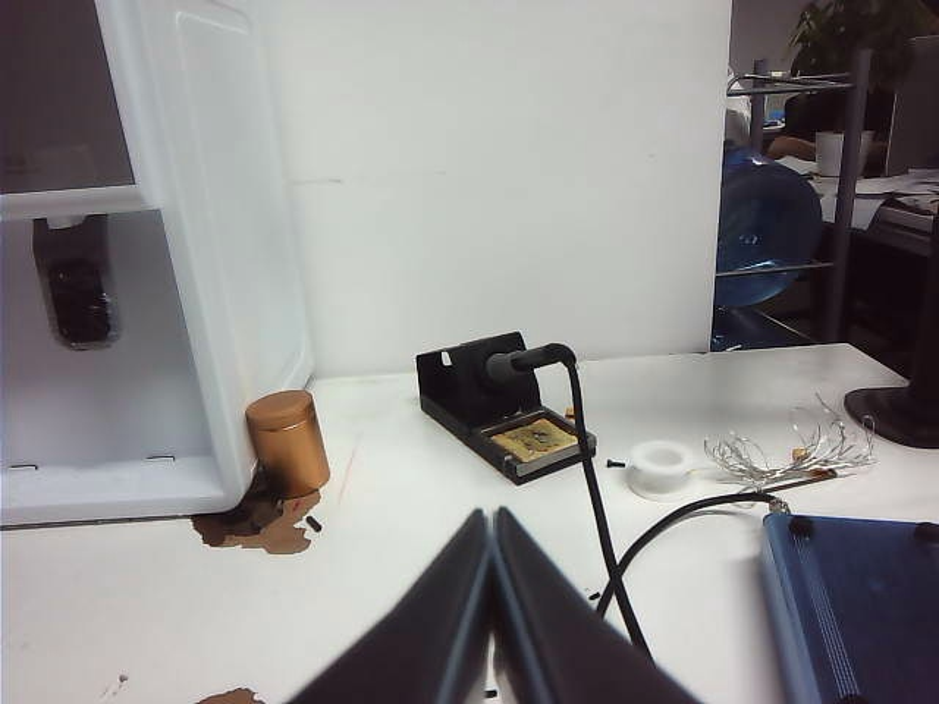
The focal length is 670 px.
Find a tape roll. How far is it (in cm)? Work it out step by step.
Position in the image: (656, 475)
Edges: (631, 464), (689, 475)
Span in the image = sqrt((689 - 631)^2 + (475 - 464)^2) = 59 px
Physical span ≈ 4.0 cm
Depth = focal length * physical span / span in the image = 670 * 4.0 / 59 = 45.4 cm
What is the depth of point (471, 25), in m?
0.597
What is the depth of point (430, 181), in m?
0.644
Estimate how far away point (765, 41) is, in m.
1.843
